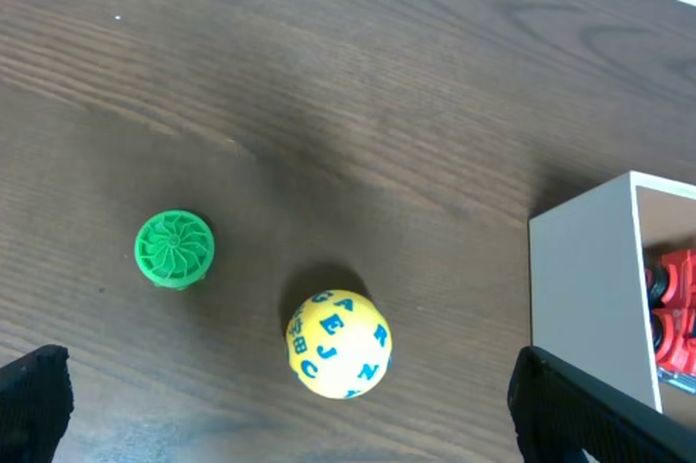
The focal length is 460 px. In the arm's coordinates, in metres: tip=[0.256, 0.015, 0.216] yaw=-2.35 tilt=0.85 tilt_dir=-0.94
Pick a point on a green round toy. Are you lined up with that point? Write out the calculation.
Green round toy: at (175, 238)
Going straight down, the gripper lands at: (219, 387)
Offset right in the picture ≈ -0.035 m
Offset up in the picture ≈ 0.091 m
Picture right, in the arm's axes = (cos(yaw), sin(yaw)) = (cos(-2.35), sin(-2.35)) = (-0.703, -0.711)
Picture up, in the arm's axes = (-sin(yaw), cos(yaw)) = (0.711, -0.703)
Move = offset right × picture right + offset up × picture up = -0.035 × (-0.703, -0.711) + 0.091 × (0.711, -0.703) = (0.089, -0.039) m
Target = tip + move = (0.256, 0.015) + (0.089, -0.039) = (0.345, -0.024) m
Length of the move = √(0.089² + (-0.039)²) = 0.097 m
Lined up (within 0.02 m)? 0.097 ≥ 0.02, so no
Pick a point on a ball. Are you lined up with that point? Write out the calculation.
Ball: at (339, 333)
Going straight down, the gripper lands at: (219, 387)
Offset right in the picture ≈ 0.063 m
Offset up in the picture ≈ 0.029 m
Picture right, in the arm's axes = (cos(yaw), sin(yaw)) = (cos(-2.35), sin(-2.35)) = (-0.703, -0.711)
Picture up, in the arm's axes = (-sin(yaw), cos(yaw)) = (0.711, -0.703)
Move = offset right × picture right + offset up × picture up = 0.063 × (-0.703, -0.711) + 0.029 × (0.711, -0.703) = (-0.024, -0.065) m
Target = tip + move = (0.256, 0.015) + (-0.024, -0.065) = (0.232, -0.050) m
Length of the move = √((-0.024)² + (-0.065)²) = 0.069 m
Lined up (within 0.02 m)? 0.069 ≥ 0.02, so no
